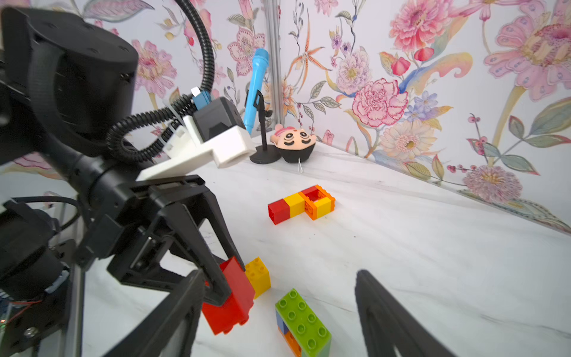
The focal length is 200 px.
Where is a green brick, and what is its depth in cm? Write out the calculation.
Location: (304, 324)
Opposite edges: (291, 333), (318, 318)
Size in pixels = √((318 − 291)² + (333 − 318)²) = 31 px
Real size ≈ 3.4 cm
Depth = focal length × real size / size in pixels = 200 × 3.4 / 31 = 21.9 cm
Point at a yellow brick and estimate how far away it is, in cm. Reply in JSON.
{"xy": [256, 272], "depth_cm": 30.2}
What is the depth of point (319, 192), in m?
0.473
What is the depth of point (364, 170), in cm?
58.8
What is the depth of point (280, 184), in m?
0.558
